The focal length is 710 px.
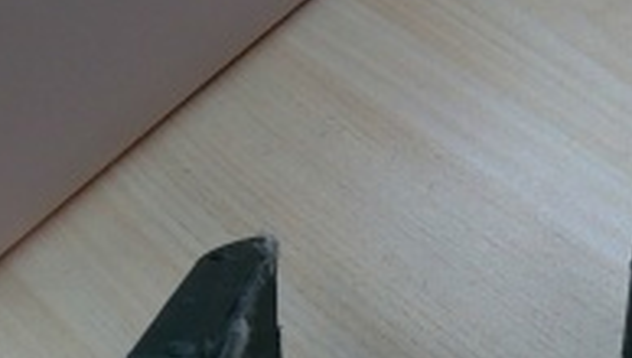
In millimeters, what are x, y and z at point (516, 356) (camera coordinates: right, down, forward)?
(38, 34, 129)

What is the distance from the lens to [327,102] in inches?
6.59

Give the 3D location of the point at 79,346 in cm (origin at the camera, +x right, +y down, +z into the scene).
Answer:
(-4.7, 3.4, 14.6)

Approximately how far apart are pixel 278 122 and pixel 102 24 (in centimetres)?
4.4

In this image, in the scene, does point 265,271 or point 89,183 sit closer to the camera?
point 265,271

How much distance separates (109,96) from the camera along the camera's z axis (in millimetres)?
152

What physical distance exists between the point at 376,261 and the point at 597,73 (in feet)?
0.223

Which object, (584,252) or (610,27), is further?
(610,27)

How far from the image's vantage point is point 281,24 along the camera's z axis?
182 mm

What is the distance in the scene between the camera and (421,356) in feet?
0.433

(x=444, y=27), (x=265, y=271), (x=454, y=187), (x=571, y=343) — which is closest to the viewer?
(x=265, y=271)

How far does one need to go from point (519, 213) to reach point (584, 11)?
0.058m

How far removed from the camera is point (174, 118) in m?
0.172

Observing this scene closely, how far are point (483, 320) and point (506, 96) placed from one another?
0.178 feet

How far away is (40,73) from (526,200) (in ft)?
0.319

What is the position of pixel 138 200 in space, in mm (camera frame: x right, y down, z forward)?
(-39, 5, 162)

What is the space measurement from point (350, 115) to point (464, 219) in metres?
0.037

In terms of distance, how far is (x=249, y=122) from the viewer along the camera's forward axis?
16.8 cm

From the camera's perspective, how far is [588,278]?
134mm

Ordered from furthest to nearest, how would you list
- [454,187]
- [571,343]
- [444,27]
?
[444,27], [454,187], [571,343]

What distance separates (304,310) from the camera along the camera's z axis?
141 millimetres

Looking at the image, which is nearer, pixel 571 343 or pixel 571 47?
pixel 571 343

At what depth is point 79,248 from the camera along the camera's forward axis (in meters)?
0.158
